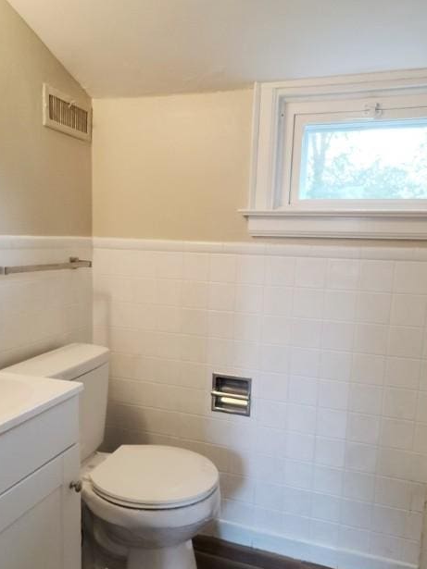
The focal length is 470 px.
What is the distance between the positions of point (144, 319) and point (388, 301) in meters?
0.98

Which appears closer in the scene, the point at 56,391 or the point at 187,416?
the point at 56,391

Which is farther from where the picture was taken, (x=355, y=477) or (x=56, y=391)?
(x=355, y=477)

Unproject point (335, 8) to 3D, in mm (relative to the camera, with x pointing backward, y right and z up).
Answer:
(-1453, 363, 821)

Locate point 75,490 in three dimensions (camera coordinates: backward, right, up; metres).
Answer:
(-1.29, -0.40, -0.59)

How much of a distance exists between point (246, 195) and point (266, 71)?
44 cm

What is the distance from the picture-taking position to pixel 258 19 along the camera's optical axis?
1538 millimetres

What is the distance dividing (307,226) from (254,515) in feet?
3.99

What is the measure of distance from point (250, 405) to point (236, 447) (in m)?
0.20

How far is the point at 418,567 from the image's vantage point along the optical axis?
1.72 m

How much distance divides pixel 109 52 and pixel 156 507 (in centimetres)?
158

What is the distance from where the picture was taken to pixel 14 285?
1.61m

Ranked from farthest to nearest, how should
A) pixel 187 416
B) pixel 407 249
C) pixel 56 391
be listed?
pixel 187 416 > pixel 407 249 > pixel 56 391

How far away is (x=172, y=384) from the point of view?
1995mm

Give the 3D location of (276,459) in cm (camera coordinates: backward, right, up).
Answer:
(-187, 26, -71)

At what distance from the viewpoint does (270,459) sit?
1880 mm

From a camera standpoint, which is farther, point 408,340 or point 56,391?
point 408,340

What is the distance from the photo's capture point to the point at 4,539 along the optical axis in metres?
1.02

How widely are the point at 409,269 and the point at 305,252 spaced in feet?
1.21

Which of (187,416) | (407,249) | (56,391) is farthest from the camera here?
(187,416)

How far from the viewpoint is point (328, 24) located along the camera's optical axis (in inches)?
59.4

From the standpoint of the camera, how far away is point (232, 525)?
1945mm

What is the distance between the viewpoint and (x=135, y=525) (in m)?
1.39
